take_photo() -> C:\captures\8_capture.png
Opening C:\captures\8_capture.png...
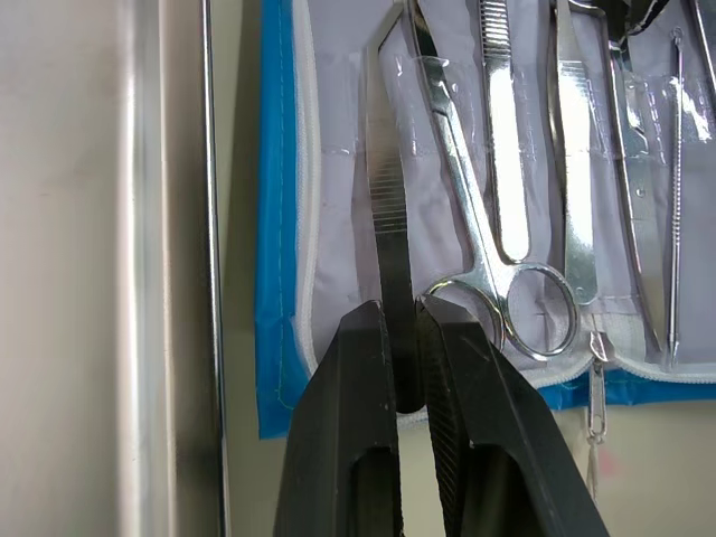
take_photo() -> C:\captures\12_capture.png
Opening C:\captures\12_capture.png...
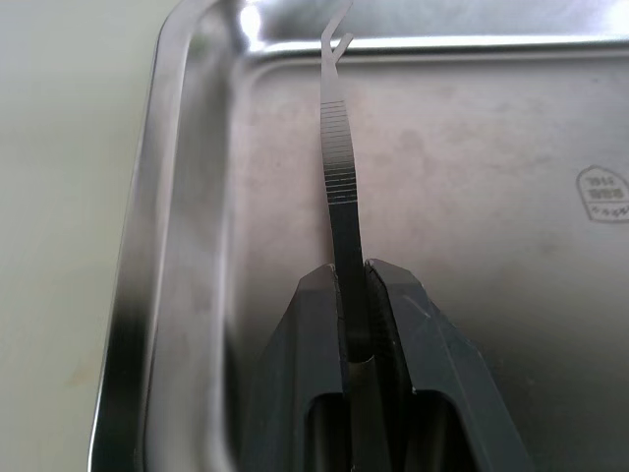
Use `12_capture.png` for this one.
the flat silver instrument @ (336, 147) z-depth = 10 cm.
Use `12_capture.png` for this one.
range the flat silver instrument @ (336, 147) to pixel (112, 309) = 7 cm.
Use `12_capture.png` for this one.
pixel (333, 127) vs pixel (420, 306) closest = Pixel (420, 306).
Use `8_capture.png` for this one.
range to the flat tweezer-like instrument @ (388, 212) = 10 cm.
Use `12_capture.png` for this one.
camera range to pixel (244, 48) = 15 cm.
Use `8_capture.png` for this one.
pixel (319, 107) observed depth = 12 cm.
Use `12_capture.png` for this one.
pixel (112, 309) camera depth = 9 cm.
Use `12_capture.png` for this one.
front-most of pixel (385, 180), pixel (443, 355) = Pixel (443, 355).
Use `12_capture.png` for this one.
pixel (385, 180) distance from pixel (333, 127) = 3 cm.
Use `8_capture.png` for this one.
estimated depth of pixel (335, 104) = 12 cm.
